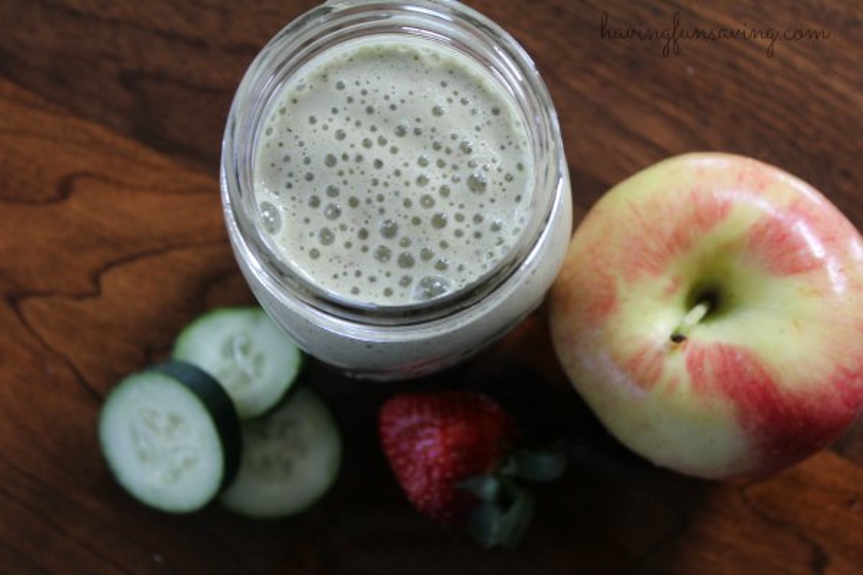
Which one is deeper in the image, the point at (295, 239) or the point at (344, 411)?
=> Measured from the camera, the farther of the point at (344, 411) and the point at (295, 239) is the point at (344, 411).
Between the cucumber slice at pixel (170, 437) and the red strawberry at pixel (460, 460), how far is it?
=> Measured point to point, the red strawberry at pixel (460, 460) and the cucumber slice at pixel (170, 437) are 3.1 inches apart.
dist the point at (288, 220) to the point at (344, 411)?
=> The distance from the point at (288, 220) to the point at (344, 411) is 3.3 inches.
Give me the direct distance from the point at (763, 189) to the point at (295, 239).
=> Straight-line distance, the point at (763, 189) to the point at (295, 239): 4.6 inches.
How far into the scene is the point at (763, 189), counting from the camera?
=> The picture puts the point at (763, 189) at a depth of 17.8 inches.
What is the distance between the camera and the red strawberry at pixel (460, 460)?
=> In camera coordinates, the red strawberry at pixel (460, 460) has a depth of 19.0 inches.
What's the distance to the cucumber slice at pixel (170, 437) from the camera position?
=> The estimated depth of the cucumber slice at pixel (170, 437) from the camera is 19.3 inches.
